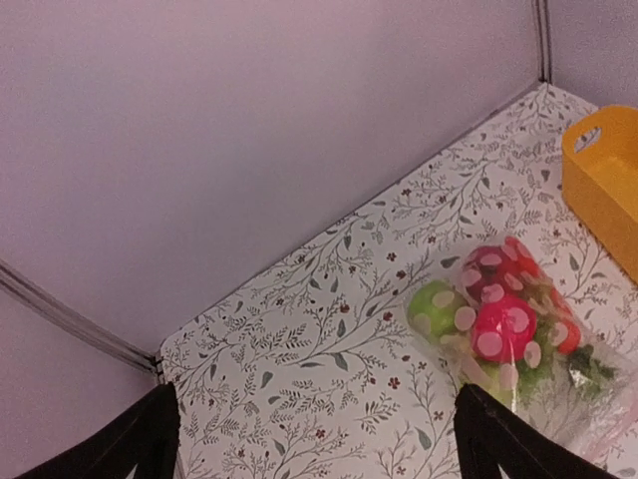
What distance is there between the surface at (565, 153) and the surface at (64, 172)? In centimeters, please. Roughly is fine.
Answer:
73 cm.
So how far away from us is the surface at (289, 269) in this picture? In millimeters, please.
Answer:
640 mm.
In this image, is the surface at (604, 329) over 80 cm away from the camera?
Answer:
No.
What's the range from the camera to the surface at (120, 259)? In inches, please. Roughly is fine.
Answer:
20 in.
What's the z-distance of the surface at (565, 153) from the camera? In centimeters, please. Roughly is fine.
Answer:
40 cm.
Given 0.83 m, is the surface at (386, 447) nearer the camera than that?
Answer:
Yes.
